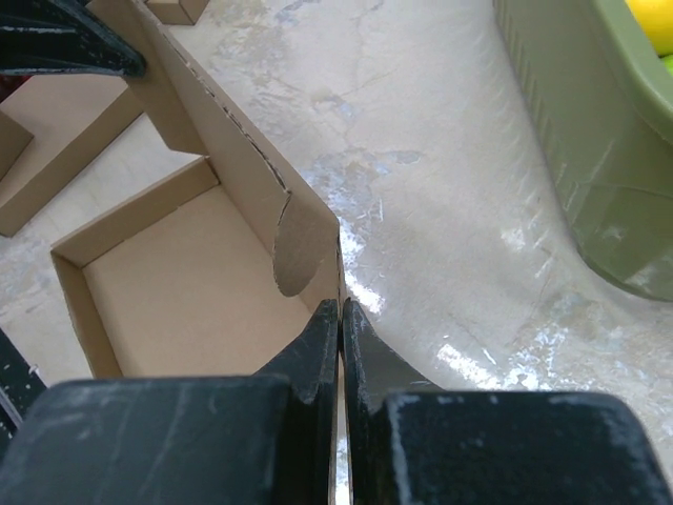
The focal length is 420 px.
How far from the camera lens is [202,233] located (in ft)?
1.066

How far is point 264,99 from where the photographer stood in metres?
0.404

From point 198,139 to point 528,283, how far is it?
250 mm

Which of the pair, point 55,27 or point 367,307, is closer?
point 55,27

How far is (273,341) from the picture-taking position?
0.918 ft

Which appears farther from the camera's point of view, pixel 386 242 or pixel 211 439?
pixel 386 242

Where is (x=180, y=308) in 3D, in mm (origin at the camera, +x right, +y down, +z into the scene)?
(-120, 36, 301)

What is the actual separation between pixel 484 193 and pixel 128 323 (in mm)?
283

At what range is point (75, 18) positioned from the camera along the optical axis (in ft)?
0.703

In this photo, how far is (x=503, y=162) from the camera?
0.320 m

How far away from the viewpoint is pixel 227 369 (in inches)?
10.93

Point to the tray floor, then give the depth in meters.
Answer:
[184, 290], 0.307 meters

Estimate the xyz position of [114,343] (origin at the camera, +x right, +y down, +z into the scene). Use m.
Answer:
(-0.168, 0.062, 0.299)

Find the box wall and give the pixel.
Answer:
(242,179)

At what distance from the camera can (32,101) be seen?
1.451ft

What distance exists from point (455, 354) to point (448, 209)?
109 millimetres

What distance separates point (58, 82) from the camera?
0.444 m

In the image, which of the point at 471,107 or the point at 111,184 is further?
the point at 111,184

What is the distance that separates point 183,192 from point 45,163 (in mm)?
183
